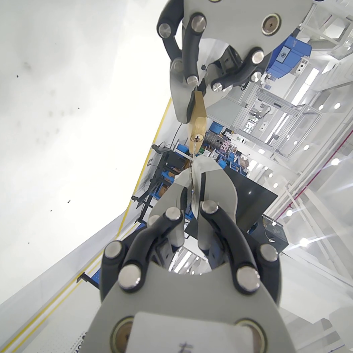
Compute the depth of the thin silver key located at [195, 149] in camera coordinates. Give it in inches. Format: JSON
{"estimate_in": 5.6}
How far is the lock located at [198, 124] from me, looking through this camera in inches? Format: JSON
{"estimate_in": 4.9}
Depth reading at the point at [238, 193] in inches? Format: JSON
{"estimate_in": 82.1}
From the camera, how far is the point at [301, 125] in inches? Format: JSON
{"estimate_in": 110.9}
